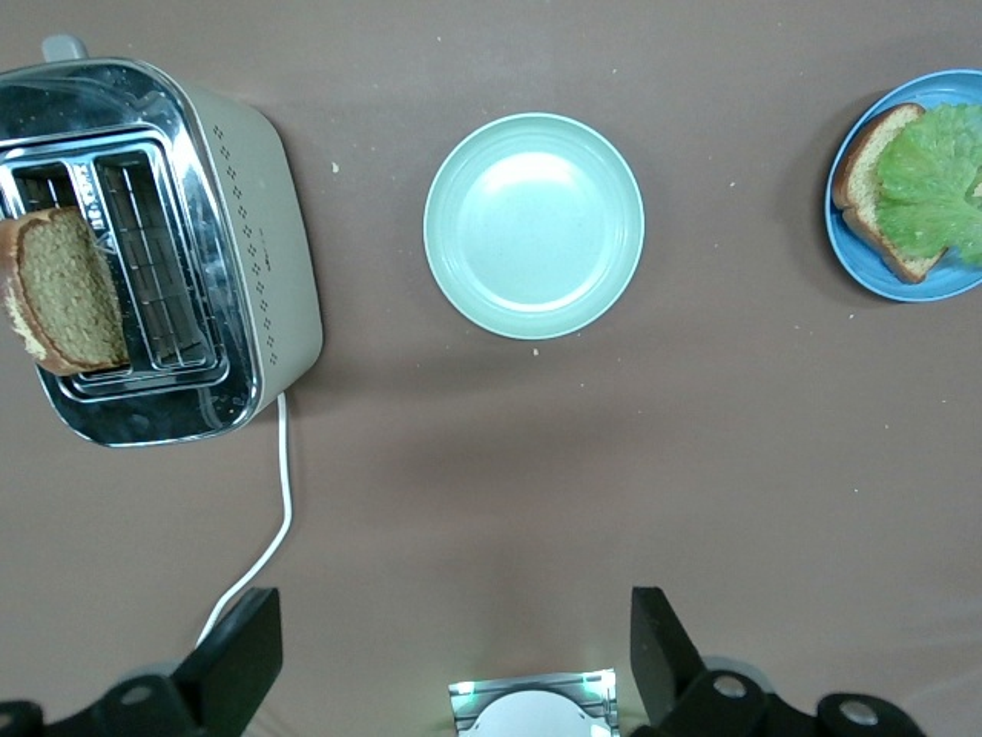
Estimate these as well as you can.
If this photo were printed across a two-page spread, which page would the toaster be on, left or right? Left
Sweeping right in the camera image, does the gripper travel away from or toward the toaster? Away from
